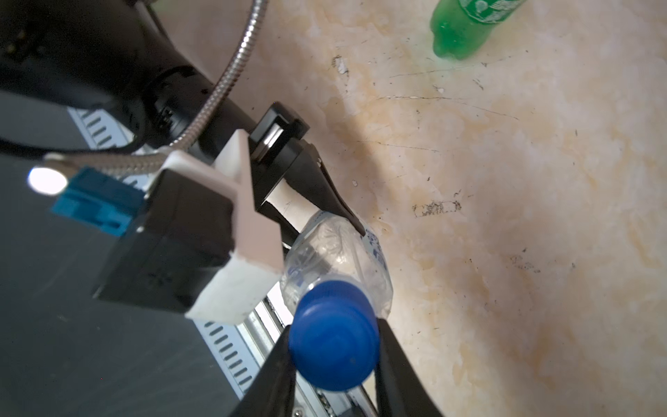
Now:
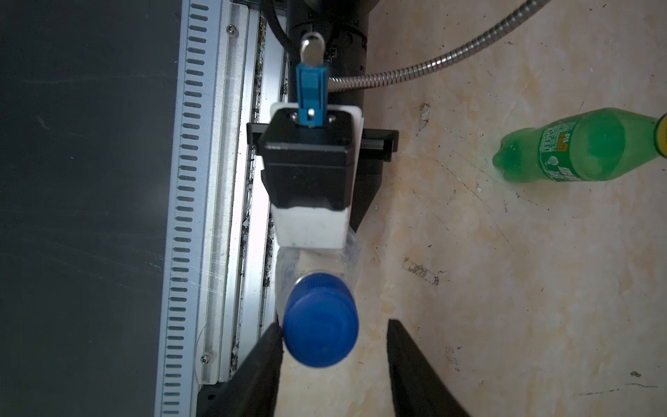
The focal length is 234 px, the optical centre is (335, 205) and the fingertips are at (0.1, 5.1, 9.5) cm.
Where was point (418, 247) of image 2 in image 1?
[418, 189]
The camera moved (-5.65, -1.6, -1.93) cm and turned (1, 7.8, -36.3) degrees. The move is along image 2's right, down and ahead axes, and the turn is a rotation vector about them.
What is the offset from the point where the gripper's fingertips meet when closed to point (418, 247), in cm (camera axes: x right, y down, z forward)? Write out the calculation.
Same point in image 1: (418, 189)
Lens distortion: small
Corrected for the turn = (418, 189) rotated by (-1, -7.8, 36.3) degrees = (378, 234)
Shift in x = 378 - 418 = -40 px
Pixels from centre = 378 - 335 = 43 px
Depth = (focal length · move right - pixels from centre · move ahead) / shift = (234 · (-5.65) - 43 · (-1.93)) / (-40) = (-1322.1 - (-82.99)) / (-40) = -1239.11 / (-40) = 31.0 cm
Right of the camera ≈ 10.9 cm
Down from the camera ≈ 5.3 cm
From the fingertips = (right, down, depth) - fingertips = (10.9, 5.3, 31.0) - (0.1, 5.1, 9.5) = (10.8, 0.2, 21.5) cm
Would closing now pinch that exact spot? no
